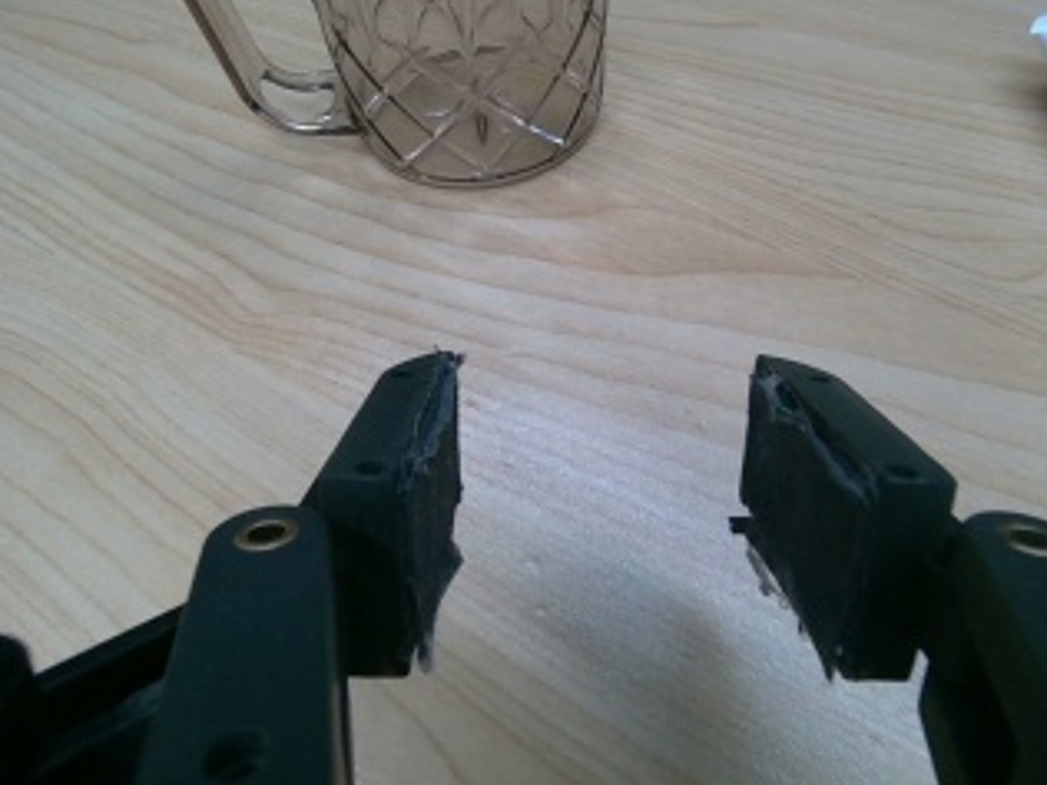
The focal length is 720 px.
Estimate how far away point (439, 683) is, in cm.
12.1
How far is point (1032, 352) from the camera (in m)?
0.152
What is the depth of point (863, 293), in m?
0.164
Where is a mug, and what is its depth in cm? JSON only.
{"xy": [462, 81], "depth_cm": 16.6}
